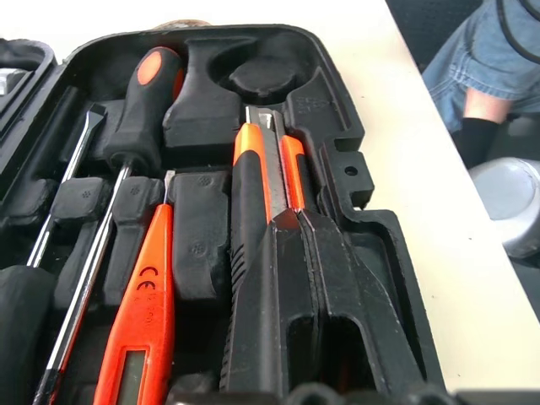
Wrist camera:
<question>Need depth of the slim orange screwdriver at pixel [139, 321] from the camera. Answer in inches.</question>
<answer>3.7 in</answer>
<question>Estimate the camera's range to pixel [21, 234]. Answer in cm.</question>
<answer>12.3 cm</answer>
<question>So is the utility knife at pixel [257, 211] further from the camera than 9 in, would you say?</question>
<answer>no</answer>
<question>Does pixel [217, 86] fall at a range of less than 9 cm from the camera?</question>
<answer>no</answer>
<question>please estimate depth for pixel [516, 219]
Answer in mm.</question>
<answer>295 mm</answer>
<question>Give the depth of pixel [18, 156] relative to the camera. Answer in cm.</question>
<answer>13.8 cm</answer>
